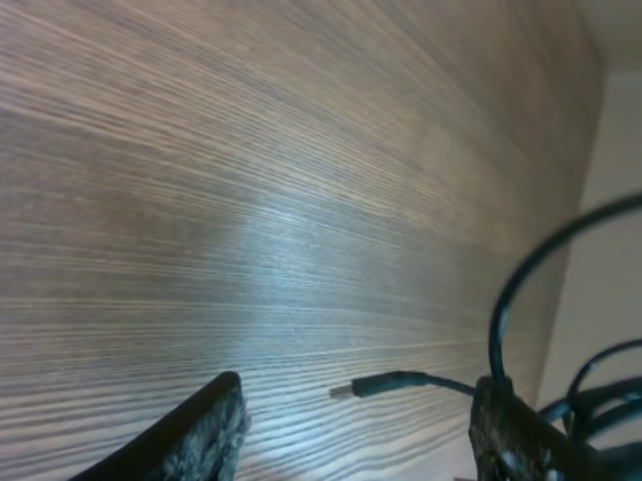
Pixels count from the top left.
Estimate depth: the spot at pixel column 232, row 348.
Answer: 0.287 m
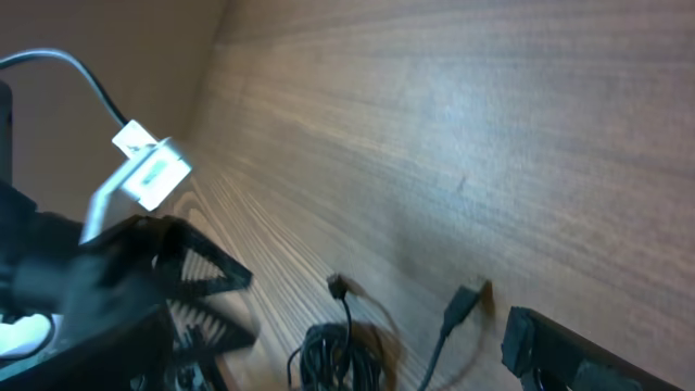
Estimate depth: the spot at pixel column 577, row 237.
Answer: 0.211 m
